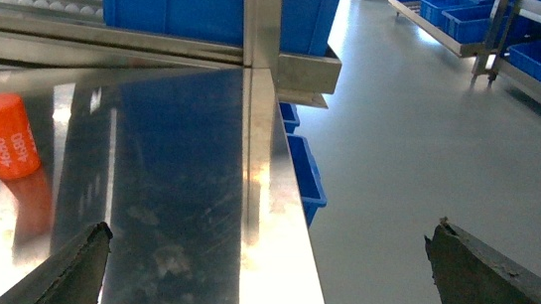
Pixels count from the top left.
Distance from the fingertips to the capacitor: 39 centimetres.
